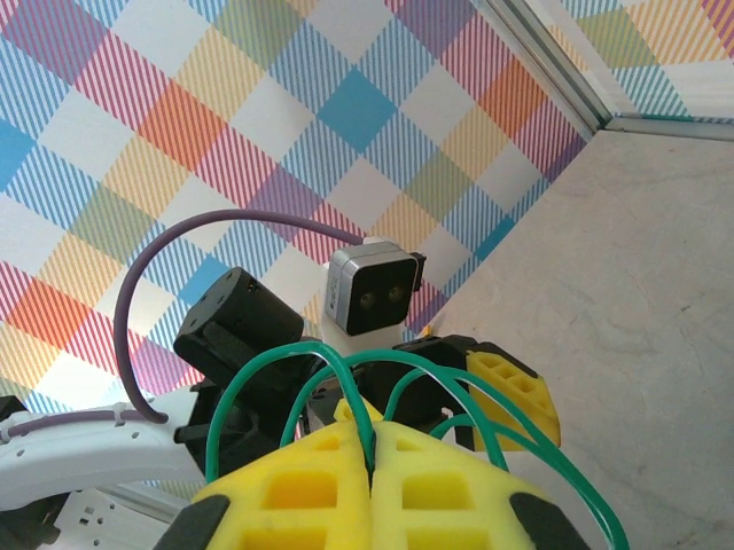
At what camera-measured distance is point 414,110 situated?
0.675 metres

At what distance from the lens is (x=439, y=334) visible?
2.293ft

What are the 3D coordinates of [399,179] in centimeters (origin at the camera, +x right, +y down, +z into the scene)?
(6.0, -15.3, 70.8)

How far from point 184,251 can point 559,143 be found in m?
0.626

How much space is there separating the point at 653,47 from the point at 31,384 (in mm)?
983

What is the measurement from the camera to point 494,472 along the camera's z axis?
0.069 meters

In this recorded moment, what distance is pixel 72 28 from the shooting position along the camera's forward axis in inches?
21.71

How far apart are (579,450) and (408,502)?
0.429m

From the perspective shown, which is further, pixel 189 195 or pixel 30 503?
pixel 189 195

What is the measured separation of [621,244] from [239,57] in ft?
1.773

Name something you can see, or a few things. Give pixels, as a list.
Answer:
- green cable (301, 350)

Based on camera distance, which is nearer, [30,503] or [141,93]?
[30,503]

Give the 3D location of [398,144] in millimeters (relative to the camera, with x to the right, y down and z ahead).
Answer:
(56, -201, 688)

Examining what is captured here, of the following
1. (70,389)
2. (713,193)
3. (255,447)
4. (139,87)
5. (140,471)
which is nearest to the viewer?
(255,447)

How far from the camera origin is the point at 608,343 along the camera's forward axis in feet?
1.532

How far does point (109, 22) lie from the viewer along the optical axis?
0.557 meters

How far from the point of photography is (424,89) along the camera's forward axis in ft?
2.189

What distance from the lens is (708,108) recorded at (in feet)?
1.757
